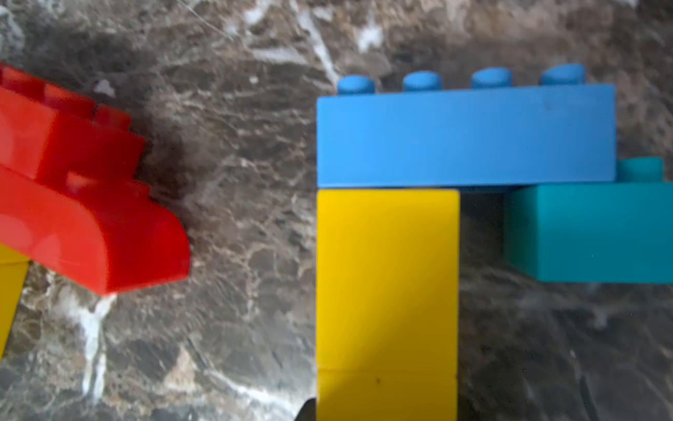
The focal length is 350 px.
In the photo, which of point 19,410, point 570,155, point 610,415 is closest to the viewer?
point 570,155

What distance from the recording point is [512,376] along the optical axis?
0.099 m

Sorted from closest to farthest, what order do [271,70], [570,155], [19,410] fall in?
1. [570,155]
2. [271,70]
3. [19,410]

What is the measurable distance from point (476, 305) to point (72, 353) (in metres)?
0.148

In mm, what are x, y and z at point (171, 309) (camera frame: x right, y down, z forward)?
(-57, 33, 132)

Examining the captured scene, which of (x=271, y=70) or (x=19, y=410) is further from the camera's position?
(x=19, y=410)

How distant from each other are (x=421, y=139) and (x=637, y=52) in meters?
0.078

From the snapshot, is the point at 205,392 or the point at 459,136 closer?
the point at 459,136

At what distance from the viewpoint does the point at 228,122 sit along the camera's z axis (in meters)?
0.128

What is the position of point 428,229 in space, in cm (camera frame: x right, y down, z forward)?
(2.1, 0.4, 7.5)

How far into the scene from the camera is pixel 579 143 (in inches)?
2.64

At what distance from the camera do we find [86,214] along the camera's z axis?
4.05 inches

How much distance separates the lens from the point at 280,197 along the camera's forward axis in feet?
0.400

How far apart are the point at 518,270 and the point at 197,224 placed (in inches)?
4.28

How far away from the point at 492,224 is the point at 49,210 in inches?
4.96

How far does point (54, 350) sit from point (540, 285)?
0.175 m

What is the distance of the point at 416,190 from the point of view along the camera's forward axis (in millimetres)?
76

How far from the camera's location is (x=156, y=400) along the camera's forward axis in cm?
13.3

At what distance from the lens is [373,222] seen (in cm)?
7.7

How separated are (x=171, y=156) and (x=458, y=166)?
0.105 metres

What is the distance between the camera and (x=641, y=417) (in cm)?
8.9

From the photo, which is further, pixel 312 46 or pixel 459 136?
pixel 312 46

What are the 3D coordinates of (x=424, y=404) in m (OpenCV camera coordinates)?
(0.020, 0.040, 0.076)
